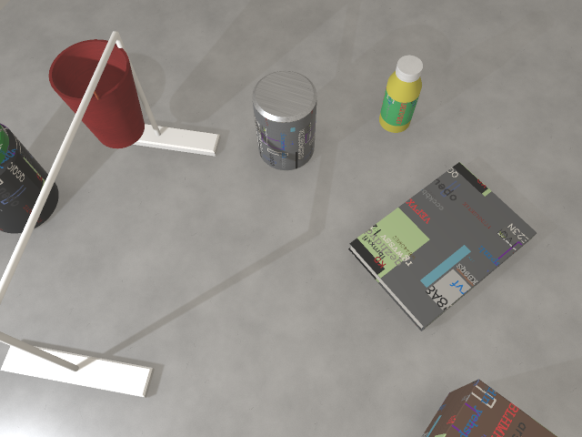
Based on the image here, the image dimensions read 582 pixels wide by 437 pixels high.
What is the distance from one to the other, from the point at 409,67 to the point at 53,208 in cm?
46.5

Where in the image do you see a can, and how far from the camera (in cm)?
[285,119], 55.2 cm

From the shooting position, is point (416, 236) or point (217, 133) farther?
point (217, 133)

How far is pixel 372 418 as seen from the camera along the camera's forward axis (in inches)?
20.35

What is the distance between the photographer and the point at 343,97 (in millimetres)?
700

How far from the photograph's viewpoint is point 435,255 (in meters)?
0.576

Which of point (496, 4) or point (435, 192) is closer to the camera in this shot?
point (435, 192)

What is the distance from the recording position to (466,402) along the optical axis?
43.1cm

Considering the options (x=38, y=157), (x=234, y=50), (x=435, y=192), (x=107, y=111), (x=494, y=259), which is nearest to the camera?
(x=107, y=111)

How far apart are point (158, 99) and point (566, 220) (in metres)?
0.558

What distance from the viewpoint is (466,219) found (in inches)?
23.46

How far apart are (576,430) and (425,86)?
0.459 meters

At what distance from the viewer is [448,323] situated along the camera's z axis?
55.9 cm

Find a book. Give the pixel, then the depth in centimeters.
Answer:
(440, 244), 58.2 centimeters

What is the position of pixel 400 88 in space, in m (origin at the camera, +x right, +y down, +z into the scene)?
(0.132, -0.156, 0.602)

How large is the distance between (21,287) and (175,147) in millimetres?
249

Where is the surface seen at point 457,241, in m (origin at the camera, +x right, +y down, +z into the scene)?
(0.195, 0.027, 0.584)

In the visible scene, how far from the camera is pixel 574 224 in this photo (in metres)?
0.611

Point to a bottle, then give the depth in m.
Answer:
(401, 95), 0.607 m

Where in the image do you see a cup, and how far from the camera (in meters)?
(110,107), 0.513 meters

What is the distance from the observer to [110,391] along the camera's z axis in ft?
1.727
